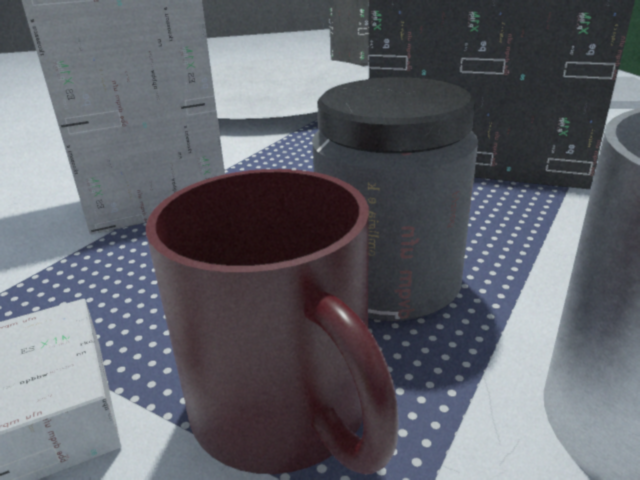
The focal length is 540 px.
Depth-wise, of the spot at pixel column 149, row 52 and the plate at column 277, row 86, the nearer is the spot at pixel column 149, row 52.
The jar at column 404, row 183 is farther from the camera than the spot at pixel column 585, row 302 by 4.6 cm.
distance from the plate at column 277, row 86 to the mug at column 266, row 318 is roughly 54.1 cm
